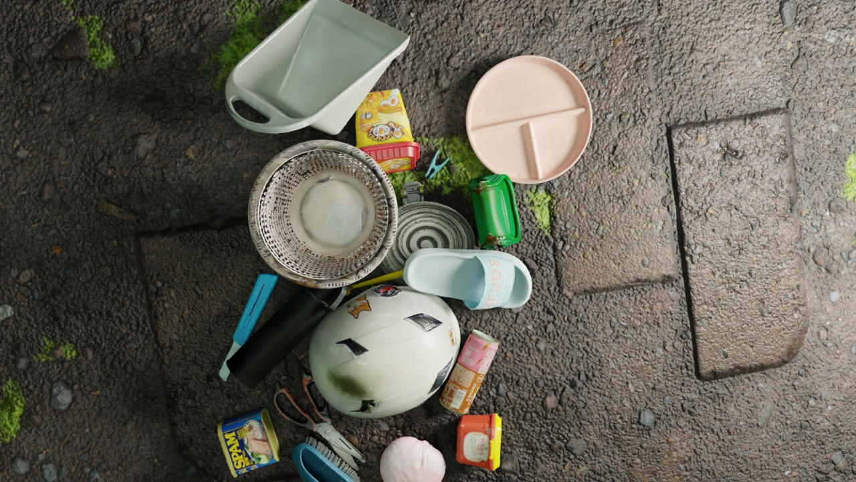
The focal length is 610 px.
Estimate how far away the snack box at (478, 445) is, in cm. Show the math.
Edges: (492, 413), (492, 471)
Actual span ≈ 10.6 cm
Span in pixels = 471 - 413 = 58 px
Distance from the camera = focal length * actual span / span in pixels = 610 * 10.6 / 58 = 111.5 cm
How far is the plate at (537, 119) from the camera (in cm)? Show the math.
Edges: (529, 55), (529, 184)
Actual span ≈ 23.3 cm
Span in pixels = 184 - 55 = 129 px
Distance from the camera = focal length * actual span / span in pixels = 610 * 23.3 / 129 = 110.2 cm
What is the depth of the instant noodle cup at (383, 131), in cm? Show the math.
Edges: (387, 89), (387, 173)
Actual span ≈ 14.5 cm
Span in pixels = 173 - 89 = 84 px
Distance from the camera = focal length * actual span / span in pixels = 610 * 14.5 / 84 = 105.3 cm
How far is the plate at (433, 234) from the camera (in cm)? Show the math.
Edges: (380, 265), (475, 237)
Actual span ≈ 17.8 cm
Span in pixels = sqrt((475 - 380)^2 + (265 - 237)^2) = 99 px
Distance from the camera = focal length * actual span / span in pixels = 610 * 17.8 / 99 = 109.7 cm
